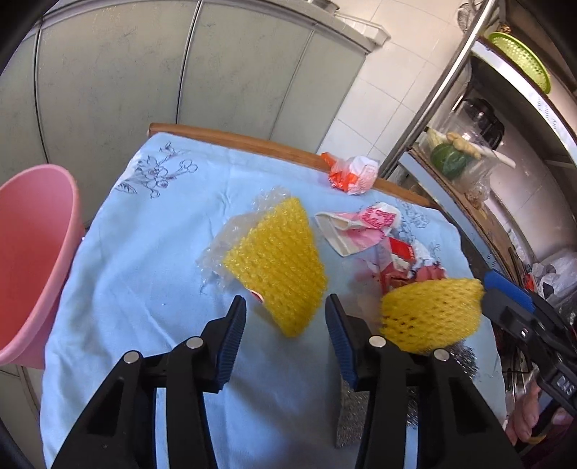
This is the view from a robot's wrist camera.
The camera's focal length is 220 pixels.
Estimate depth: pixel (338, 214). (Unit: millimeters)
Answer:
222 mm
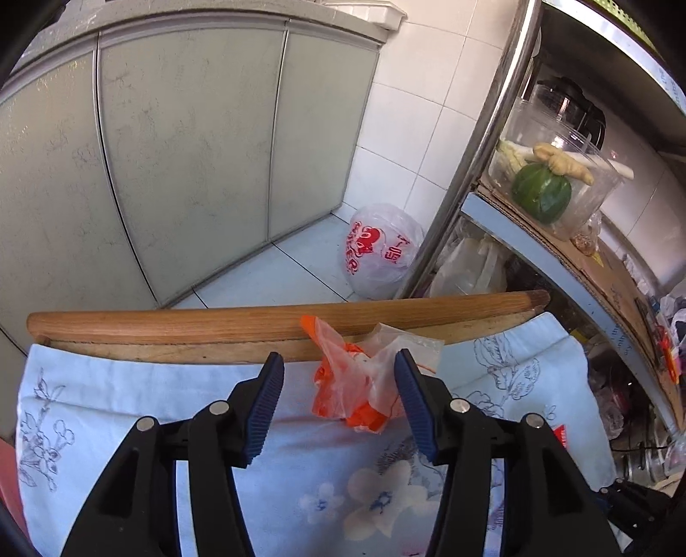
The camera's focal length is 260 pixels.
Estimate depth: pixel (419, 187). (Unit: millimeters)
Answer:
806 mm
